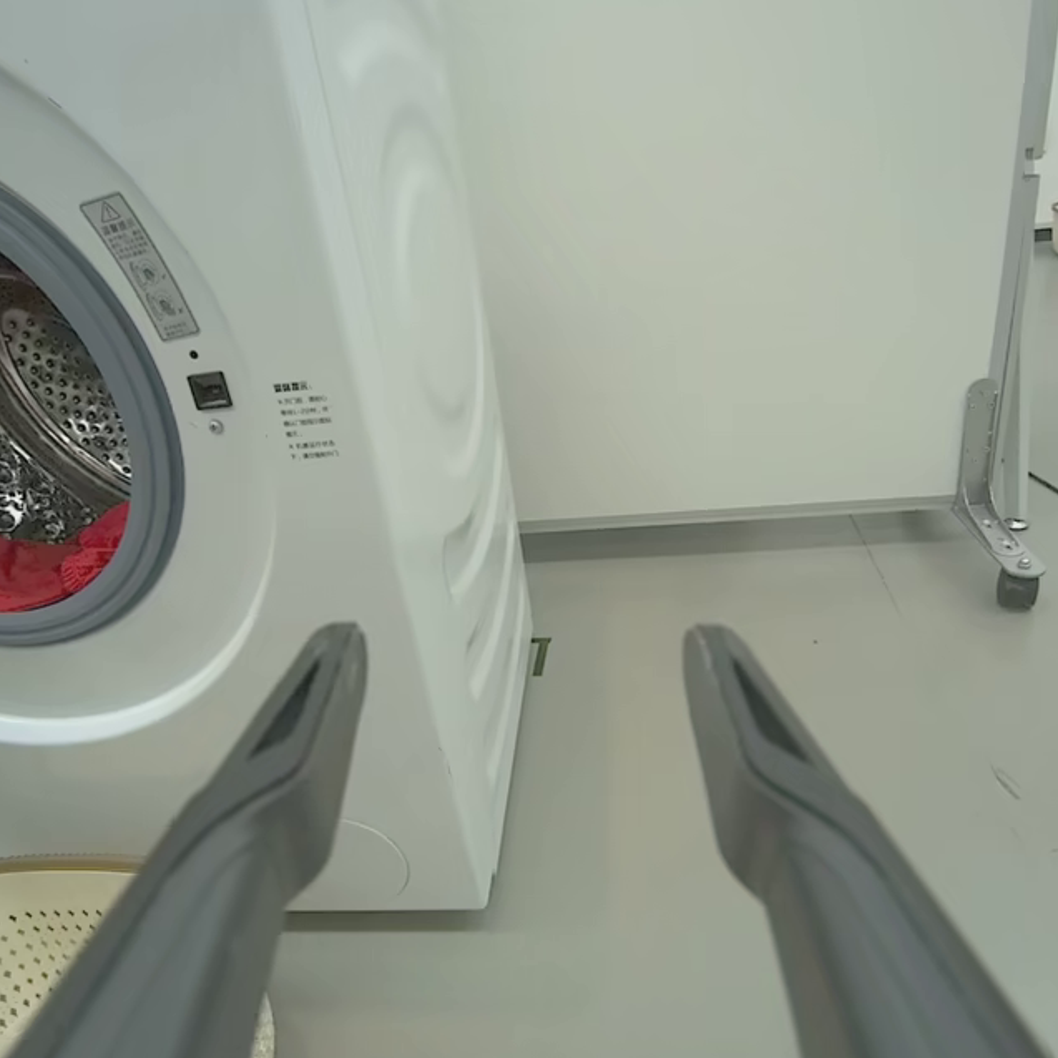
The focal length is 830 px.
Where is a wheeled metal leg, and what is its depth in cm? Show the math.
Position in the image: (984, 406)
Endpoints: (965, 407), (1015, 609)
Apparent size = √((1015 − 965)² + (609 − 407)²) = 208 px
Physical size ≈ 23.8 cm
Distance = focal length × physical size ÷ apparent size = 830 × 23.8 ÷ 208 = 95.0 cm
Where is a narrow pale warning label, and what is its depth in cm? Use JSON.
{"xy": [113, 220], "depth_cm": 40.9}
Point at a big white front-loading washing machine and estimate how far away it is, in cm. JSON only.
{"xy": [32, 223], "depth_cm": 41.7}
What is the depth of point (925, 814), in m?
0.660
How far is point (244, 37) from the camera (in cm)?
36.1
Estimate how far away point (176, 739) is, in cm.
56.1
